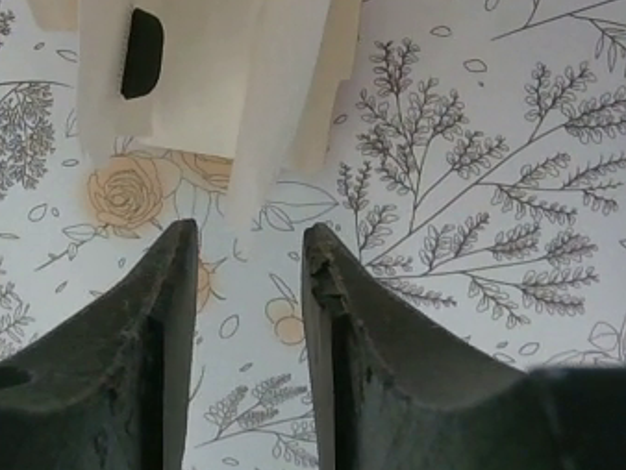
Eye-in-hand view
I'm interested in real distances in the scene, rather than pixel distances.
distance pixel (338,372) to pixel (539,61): 7 inches
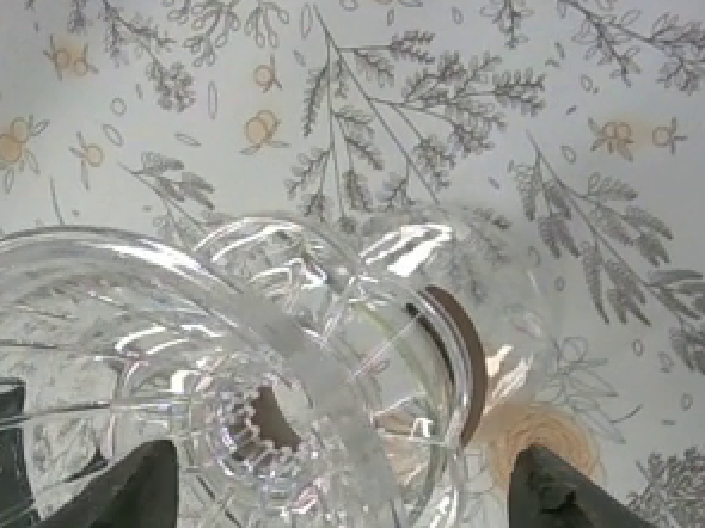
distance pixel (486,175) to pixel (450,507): 5 inches
